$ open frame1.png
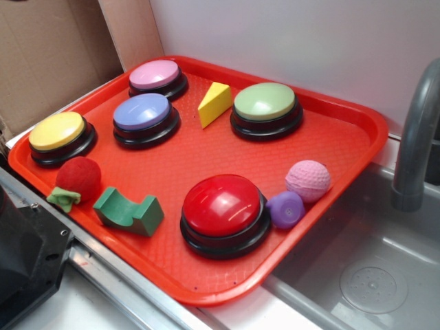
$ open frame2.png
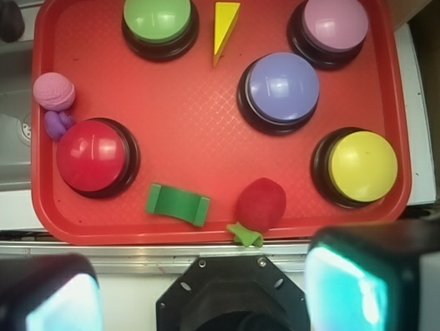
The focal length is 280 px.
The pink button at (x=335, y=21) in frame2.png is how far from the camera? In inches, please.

11 inches

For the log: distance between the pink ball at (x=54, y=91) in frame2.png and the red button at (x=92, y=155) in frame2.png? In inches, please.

3 inches

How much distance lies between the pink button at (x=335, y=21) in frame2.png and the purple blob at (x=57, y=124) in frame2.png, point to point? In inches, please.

12 inches

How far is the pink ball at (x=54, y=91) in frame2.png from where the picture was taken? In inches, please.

11 inches

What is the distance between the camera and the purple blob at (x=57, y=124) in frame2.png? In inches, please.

11 inches

